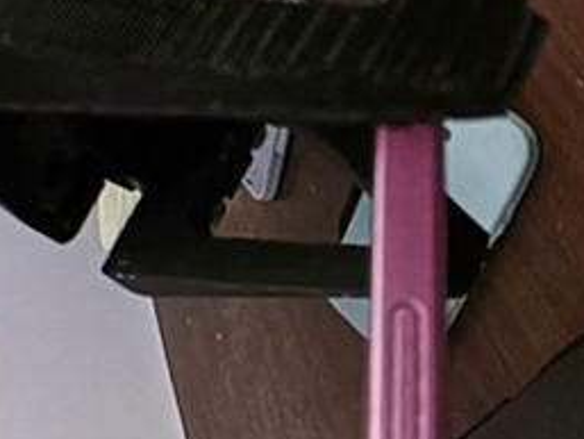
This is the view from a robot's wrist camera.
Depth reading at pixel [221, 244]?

Approximately 16.5 cm.

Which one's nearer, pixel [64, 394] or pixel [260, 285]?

Pixel [260, 285].

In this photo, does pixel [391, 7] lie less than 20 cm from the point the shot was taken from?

yes

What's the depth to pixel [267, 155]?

About 56.7 cm from the camera.

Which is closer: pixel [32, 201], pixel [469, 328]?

Closer: pixel [32, 201]

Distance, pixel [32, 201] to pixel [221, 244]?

They're about 4.1 cm apart.

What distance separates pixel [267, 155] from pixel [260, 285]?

Approximately 41.1 cm.

